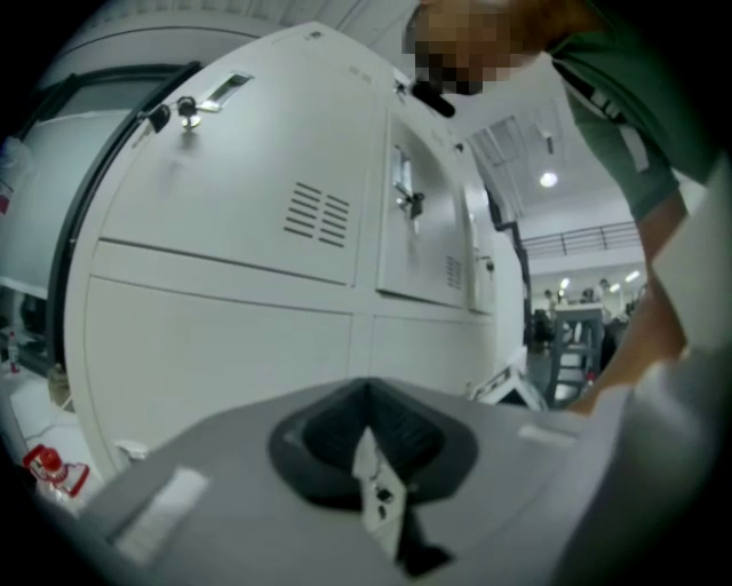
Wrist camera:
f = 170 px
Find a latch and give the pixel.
407,197
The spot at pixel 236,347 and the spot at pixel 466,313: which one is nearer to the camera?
the spot at pixel 236,347
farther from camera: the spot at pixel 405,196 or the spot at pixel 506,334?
the spot at pixel 506,334
